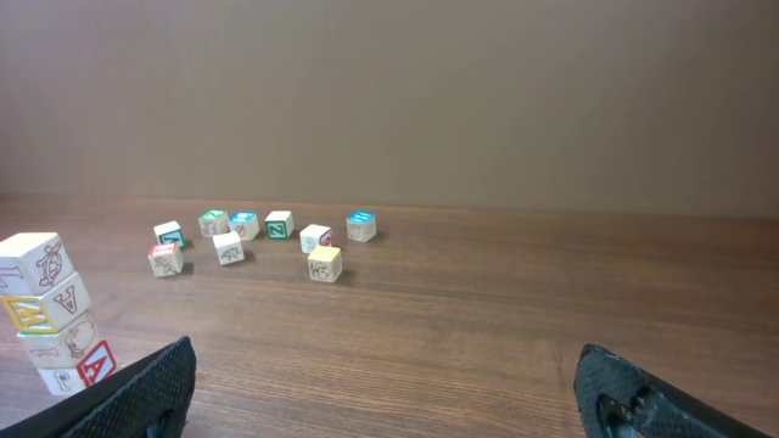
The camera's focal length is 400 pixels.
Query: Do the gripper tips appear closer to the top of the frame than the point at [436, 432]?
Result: Yes
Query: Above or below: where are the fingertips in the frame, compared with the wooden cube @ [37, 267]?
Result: Below
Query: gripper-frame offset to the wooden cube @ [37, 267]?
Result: Left by 222 mm, down by 60 mm and forward by 139 mm
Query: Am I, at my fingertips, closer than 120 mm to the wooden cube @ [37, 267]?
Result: No
